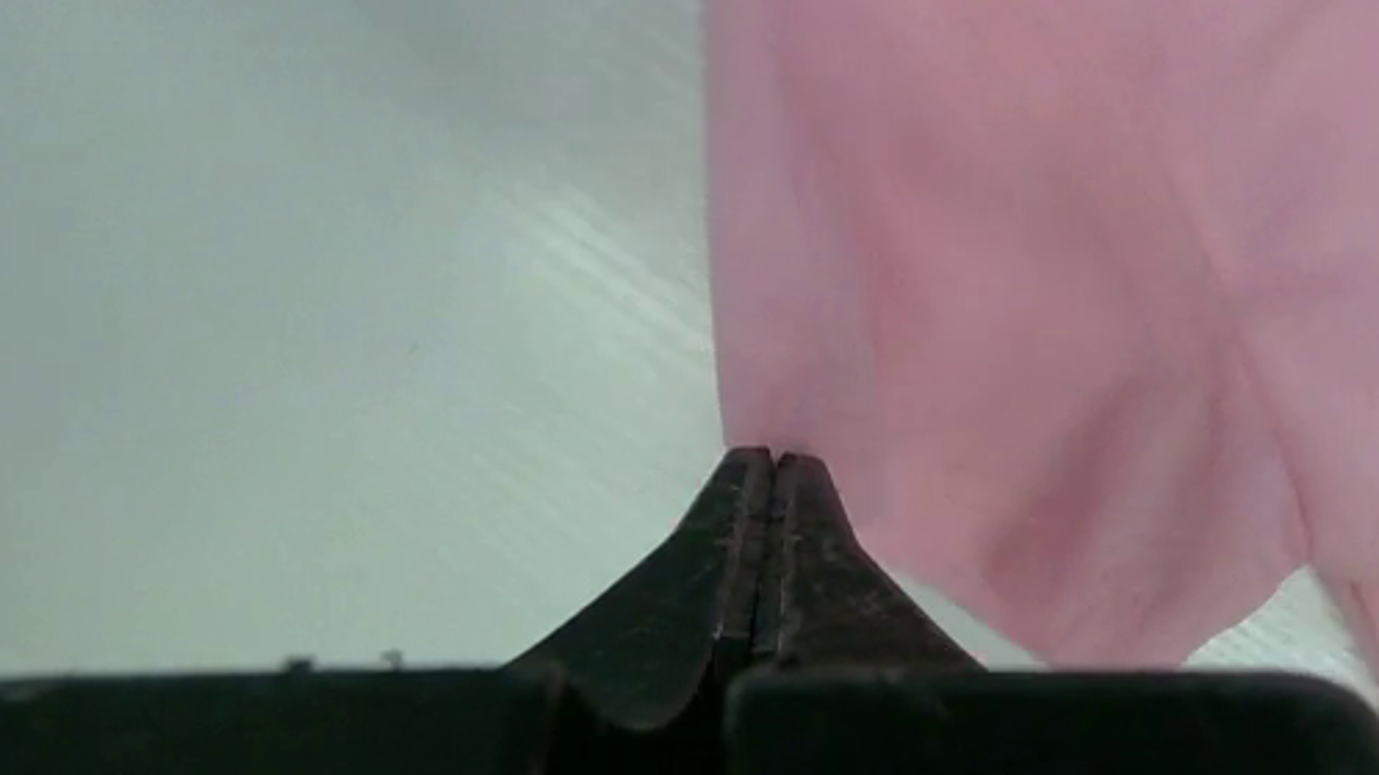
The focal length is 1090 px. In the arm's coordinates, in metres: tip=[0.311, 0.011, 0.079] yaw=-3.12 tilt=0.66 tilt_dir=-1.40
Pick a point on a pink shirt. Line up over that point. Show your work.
Pink shirt: pixel (1172, 172)
Where the gripper would land: (827, 362)
Gap right in the image ≈ 0.063 m
Gap up in the image ≈ 0.038 m
Image right, in the arm's axes = (cos(yaw), sin(yaw)) = (cos(-3.12), sin(-3.12)) = (-1.000, -0.022)
Image up, in the arm's axes = (-sin(yaw), cos(yaw)) = (0.022, -1.000)
Move = gap right × image right + gap up × image up = 0.063 × (-1.000, -0.022) + 0.038 × (0.022, -1.000) = (-0.062, -0.039) m
Target = tip + move = (0.311, 0.011) + (-0.062, -0.039) = (0.249, -0.028) m
Length of the move = √((-0.062)² + (-0.039)²) = 0.073 m
Lined up before the move (within 0.02 m)? 0.073 ≥ 0.02, so no
